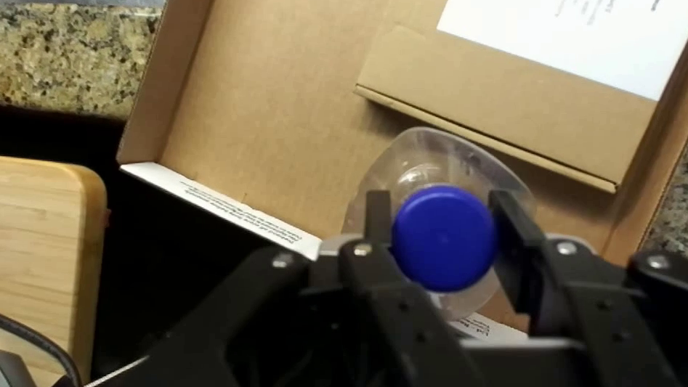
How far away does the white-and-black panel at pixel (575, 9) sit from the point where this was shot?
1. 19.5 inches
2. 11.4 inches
2. 11.4 inches
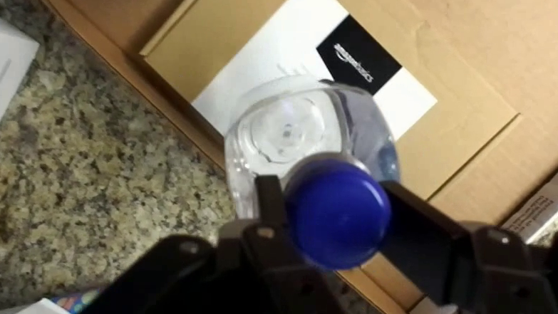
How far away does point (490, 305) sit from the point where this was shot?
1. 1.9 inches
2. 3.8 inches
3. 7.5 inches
2. 3.8 inches
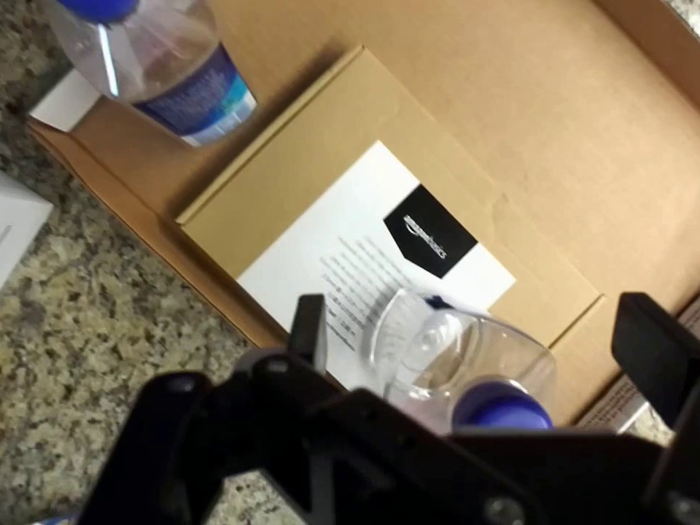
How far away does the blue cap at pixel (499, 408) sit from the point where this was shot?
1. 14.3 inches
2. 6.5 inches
2. 6.5 inches
